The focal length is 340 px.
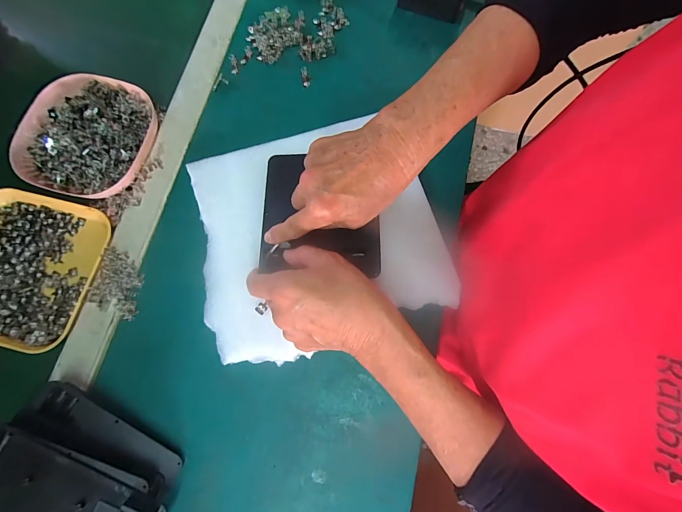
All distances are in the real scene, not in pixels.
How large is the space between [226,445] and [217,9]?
482mm

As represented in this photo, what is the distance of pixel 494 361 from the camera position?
0.237m

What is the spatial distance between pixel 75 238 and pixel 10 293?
0.076 m

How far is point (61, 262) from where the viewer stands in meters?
0.341

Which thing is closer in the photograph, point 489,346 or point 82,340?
point 489,346

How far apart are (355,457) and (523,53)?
1.128 ft

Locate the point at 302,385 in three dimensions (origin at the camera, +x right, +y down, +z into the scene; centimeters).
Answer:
(-3.5, 11.8, 30.6)

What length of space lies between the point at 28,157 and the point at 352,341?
386 mm

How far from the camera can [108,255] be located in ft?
1.088

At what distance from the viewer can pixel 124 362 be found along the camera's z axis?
306 millimetres

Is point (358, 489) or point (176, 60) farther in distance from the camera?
point (176, 60)

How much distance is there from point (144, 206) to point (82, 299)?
0.106 m

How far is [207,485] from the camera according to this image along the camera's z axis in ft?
0.934

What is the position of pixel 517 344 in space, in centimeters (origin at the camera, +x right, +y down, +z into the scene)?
(11.6, 5.8, 21.9)

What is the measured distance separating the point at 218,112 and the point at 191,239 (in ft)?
0.502

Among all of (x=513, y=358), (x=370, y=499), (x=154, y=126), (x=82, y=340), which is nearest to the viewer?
(x=513, y=358)

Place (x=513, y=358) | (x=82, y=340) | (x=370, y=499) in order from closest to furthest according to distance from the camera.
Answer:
(x=513, y=358), (x=370, y=499), (x=82, y=340)

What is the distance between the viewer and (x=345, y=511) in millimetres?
280

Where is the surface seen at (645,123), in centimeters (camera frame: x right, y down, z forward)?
(16.7, -7.2, 18.4)

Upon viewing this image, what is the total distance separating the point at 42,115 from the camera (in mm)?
365

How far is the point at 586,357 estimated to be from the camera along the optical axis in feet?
0.601

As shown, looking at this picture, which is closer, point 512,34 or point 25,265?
point 512,34

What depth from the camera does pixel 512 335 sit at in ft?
0.743
